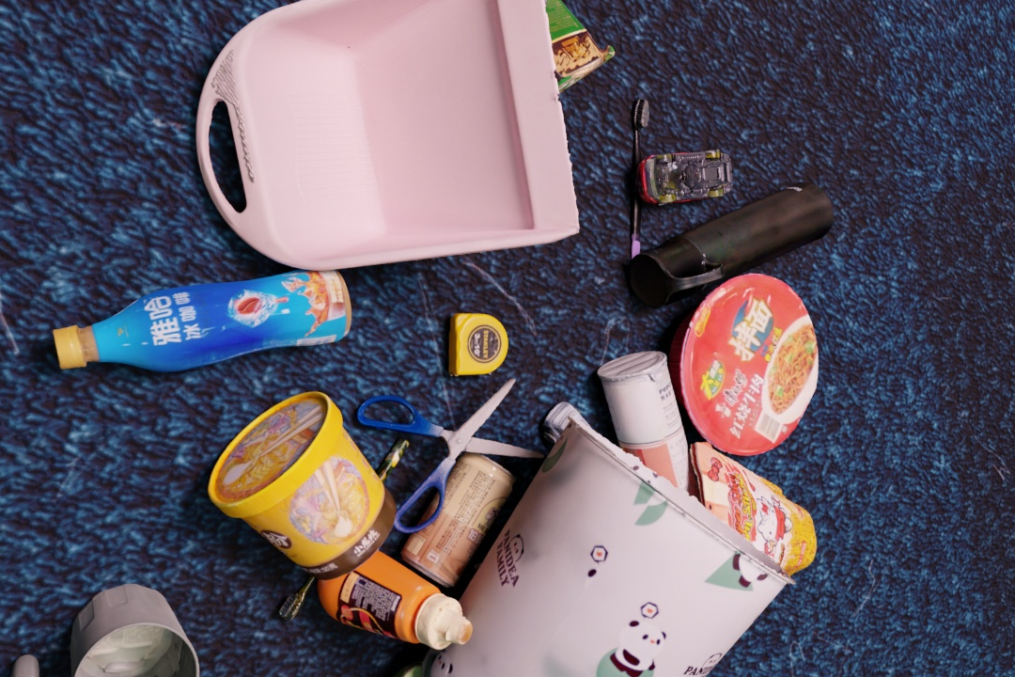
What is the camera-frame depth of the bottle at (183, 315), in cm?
67.5
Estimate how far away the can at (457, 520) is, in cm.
78.9
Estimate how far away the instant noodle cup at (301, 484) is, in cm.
69.9
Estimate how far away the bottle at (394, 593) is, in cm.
71.3
